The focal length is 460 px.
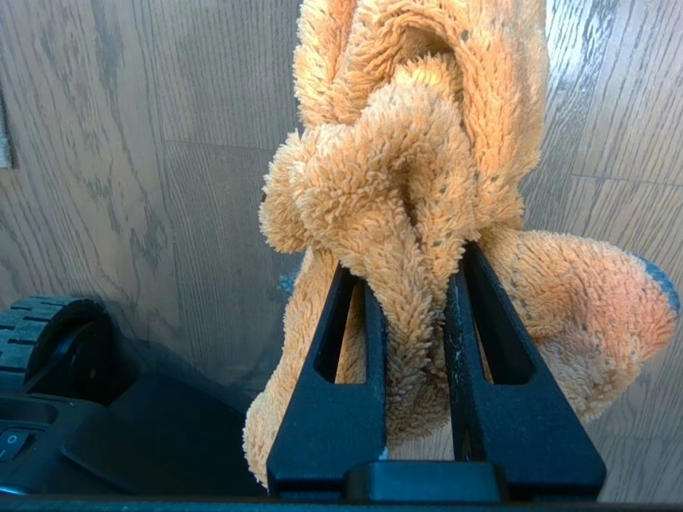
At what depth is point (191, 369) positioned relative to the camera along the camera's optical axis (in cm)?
55.6

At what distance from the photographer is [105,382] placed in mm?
527

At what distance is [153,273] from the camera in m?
0.505

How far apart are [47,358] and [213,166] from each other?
0.236 m

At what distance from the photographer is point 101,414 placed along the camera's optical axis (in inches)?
14.21

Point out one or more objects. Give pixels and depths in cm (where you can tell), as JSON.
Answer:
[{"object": "wheel", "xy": [29, 342], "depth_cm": 42.4}, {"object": "fluffy orange cloth", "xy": [407, 141]}]

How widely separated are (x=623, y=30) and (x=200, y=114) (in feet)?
1.230

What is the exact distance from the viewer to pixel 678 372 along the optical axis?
0.494 m

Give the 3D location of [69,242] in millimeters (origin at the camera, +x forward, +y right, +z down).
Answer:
(498, -286, -15)

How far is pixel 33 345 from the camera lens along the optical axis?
1.385ft

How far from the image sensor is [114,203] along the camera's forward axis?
47.3 centimetres

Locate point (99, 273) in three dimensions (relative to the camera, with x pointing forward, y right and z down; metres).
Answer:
(0.511, -0.262, 0.019)

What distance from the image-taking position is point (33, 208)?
0.485 metres

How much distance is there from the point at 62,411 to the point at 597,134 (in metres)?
0.502

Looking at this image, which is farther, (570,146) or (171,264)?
(171,264)

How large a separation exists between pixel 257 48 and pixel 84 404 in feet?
1.055

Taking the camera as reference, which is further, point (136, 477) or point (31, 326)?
point (31, 326)

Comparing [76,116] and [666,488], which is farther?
[666,488]
